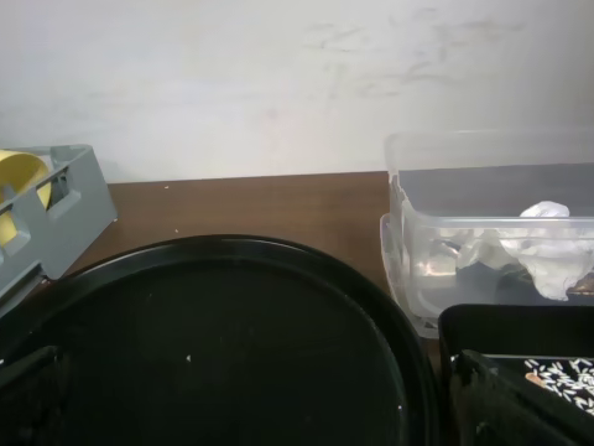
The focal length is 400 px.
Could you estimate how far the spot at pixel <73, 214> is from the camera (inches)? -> Approximately 17.6 inches.
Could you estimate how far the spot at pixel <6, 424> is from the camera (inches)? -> Approximately 2.7 inches.
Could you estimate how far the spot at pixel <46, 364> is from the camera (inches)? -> Approximately 3.2 inches.
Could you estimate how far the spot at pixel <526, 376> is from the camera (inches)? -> Approximately 11.4 inches.
